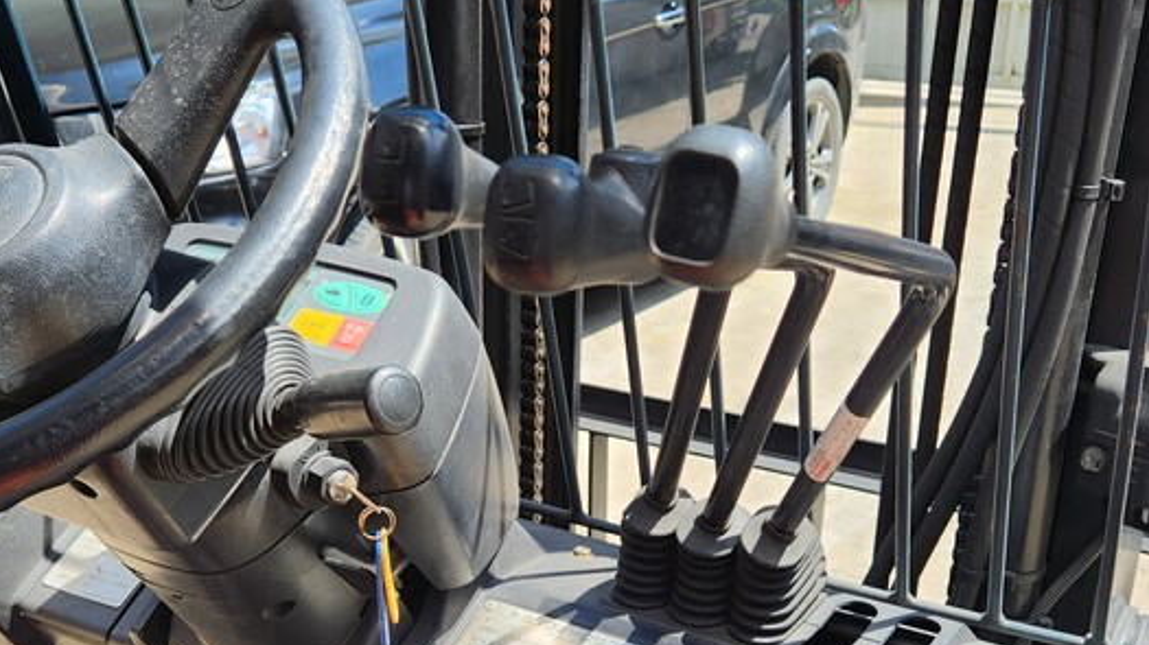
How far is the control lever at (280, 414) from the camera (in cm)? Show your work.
Edges: (136, 448), (419, 383)
Actual size: about 13.7 cm
Size in pixels = sqrt((419 - 136)^2 + (448 - 383)^2) = 290 px
Focal length: about 1450 px
Distance from the camera = focal length * actual size / size in pixels = 1450 * 13.7 / 290 = 68.5 cm
